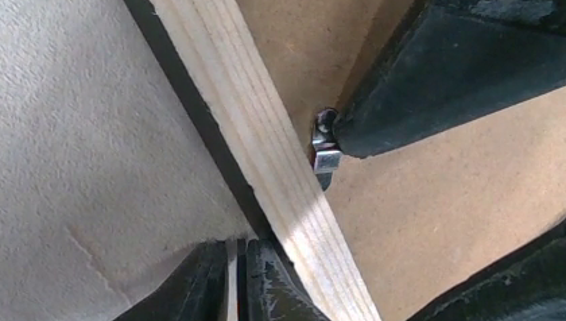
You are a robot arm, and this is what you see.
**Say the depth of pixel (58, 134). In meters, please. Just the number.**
0.120

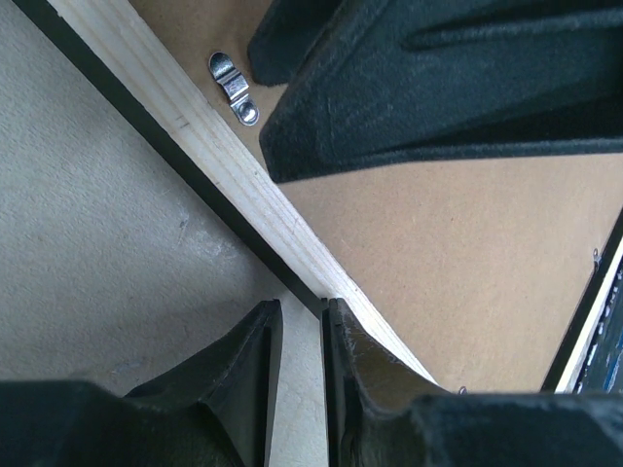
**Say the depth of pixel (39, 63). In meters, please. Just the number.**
0.106

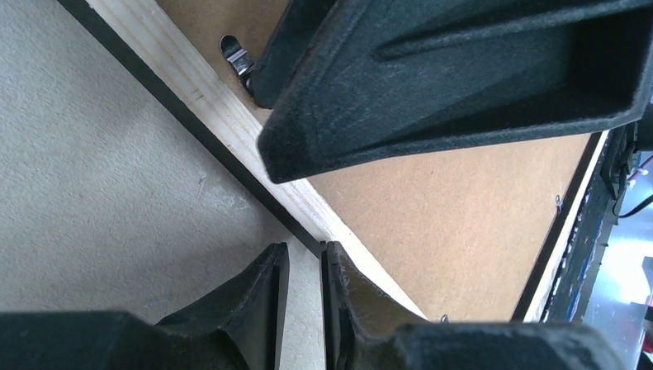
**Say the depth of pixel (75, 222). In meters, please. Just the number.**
0.108

